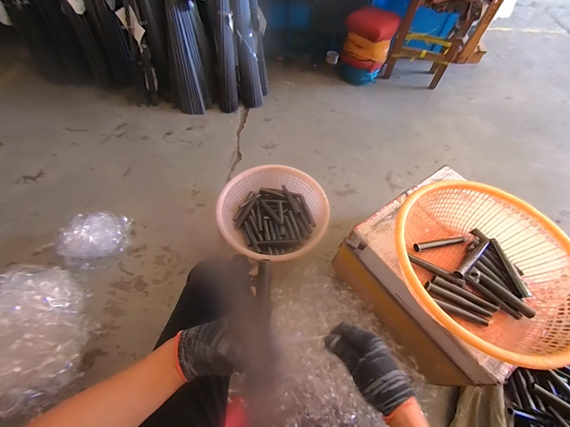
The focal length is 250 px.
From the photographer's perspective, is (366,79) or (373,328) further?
(366,79)

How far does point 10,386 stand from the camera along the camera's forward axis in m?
0.59

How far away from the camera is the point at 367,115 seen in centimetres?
142.4

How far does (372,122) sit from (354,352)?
1314 mm

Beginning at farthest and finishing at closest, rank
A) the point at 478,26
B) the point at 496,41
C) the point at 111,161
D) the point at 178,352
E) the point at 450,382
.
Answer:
the point at 496,41, the point at 478,26, the point at 111,161, the point at 450,382, the point at 178,352

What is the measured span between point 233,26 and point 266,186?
31.43 inches

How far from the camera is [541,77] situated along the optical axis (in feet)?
5.66

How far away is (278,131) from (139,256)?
0.86 meters

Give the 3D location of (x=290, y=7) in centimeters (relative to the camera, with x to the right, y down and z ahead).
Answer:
(3.1, -114.7, 141.5)

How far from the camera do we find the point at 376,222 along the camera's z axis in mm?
721

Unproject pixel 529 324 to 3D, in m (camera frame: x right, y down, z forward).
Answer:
(0.558, 0.253, 0.581)

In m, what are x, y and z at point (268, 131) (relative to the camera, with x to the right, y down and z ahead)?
(-0.088, -0.426, 1.318)

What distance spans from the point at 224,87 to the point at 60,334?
1.20 m

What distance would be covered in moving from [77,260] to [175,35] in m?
1.08

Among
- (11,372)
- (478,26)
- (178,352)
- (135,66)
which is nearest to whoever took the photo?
(178,352)

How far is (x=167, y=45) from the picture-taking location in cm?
122.5

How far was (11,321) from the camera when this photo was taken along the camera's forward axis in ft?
2.00

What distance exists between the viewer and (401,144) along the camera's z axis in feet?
4.28

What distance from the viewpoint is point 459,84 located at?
1646mm

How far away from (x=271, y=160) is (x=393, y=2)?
4.198ft

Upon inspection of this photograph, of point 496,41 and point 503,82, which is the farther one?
point 496,41

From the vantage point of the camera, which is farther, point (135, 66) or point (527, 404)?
point (135, 66)

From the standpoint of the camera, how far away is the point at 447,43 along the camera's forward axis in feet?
4.65
